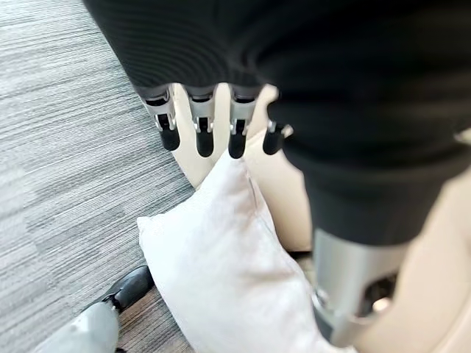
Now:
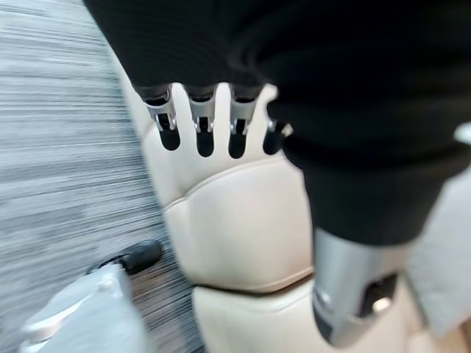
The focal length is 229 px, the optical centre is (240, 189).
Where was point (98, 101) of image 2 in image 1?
[106, 97]
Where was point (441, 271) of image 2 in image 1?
out of view
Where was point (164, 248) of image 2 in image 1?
hidden
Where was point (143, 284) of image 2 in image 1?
hidden
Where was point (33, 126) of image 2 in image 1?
[55, 138]
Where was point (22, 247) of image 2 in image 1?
[79, 252]
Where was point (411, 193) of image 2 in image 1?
on the gripper
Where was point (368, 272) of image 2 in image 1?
on the gripper
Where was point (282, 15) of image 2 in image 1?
on the gripper
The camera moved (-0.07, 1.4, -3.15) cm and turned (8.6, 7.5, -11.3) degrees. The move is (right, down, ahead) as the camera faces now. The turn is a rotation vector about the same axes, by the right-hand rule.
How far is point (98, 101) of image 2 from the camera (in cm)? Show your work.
Match in image 1: (106, 97)
Lens distortion: small
Corrected for the turn = (106, 97) rotated by (-8.6, -7.5, 11.3) degrees = (90, 101)
Shift in x = 90 − 98 = -8 px, too small to triangulate
Depth ≈ 67.7 cm
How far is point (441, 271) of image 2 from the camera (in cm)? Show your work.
Match in image 1: out of view, so can't triangulate
Depth ≈ 48.2 cm
